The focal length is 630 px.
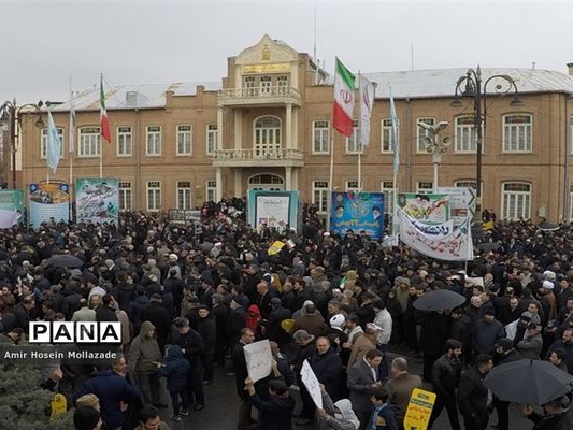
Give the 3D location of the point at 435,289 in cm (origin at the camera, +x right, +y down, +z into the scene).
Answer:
(258, 129, 1089)

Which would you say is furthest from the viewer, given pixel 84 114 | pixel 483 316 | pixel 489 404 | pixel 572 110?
pixel 84 114

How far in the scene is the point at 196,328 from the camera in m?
9.96

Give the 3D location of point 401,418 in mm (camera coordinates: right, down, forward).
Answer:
(1233, 2184, 6778)

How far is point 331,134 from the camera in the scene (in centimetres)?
3691

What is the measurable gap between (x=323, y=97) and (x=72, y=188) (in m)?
15.5

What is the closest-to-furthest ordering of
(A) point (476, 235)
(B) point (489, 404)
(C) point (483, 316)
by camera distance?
(B) point (489, 404) → (C) point (483, 316) → (A) point (476, 235)

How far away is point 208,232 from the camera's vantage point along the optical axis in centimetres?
2245

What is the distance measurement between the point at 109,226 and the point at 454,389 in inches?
728

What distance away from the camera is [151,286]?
1113cm

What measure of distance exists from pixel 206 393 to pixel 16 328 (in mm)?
3080

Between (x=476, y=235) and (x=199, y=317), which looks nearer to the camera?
(x=199, y=317)

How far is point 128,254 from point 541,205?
83.9 feet

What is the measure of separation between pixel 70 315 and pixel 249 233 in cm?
1154

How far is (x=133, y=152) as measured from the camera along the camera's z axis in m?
40.9

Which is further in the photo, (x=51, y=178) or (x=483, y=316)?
(x=51, y=178)

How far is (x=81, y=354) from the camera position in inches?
320

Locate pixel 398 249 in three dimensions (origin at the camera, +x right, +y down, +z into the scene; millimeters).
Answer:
(3112, 972, 17597)

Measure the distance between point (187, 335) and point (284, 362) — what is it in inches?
76.6

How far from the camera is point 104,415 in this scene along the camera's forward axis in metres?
6.76

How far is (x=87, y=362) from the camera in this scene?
8040 mm

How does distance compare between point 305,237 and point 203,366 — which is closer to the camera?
point 203,366

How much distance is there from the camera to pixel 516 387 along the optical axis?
635 centimetres
